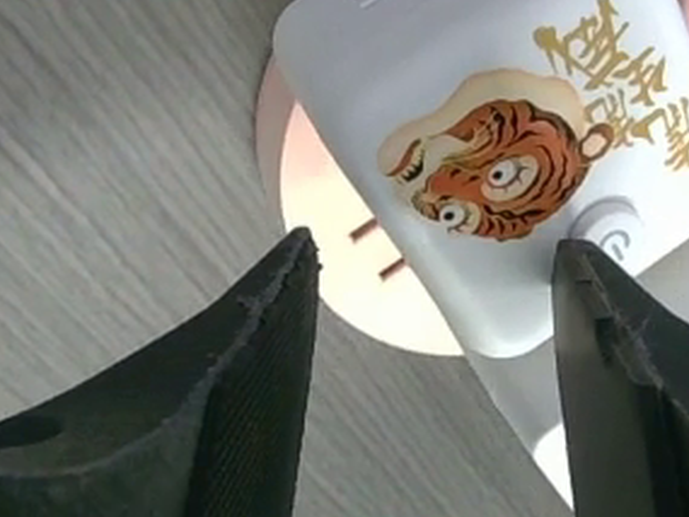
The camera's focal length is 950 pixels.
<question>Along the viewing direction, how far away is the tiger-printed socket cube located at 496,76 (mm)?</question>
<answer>Approximately 133 millimetres.</answer>
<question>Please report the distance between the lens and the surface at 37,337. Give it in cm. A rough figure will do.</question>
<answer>Maybe 24 centimetres.</answer>
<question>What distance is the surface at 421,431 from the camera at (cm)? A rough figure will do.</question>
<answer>Maybe 29 centimetres.</answer>
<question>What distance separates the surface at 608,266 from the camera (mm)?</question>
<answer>It's about 130 millimetres away.</answer>
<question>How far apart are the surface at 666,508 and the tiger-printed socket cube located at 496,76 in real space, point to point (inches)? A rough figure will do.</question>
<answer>Roughly 3 inches in a straight line.</answer>
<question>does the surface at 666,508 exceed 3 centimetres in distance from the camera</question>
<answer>Yes</answer>
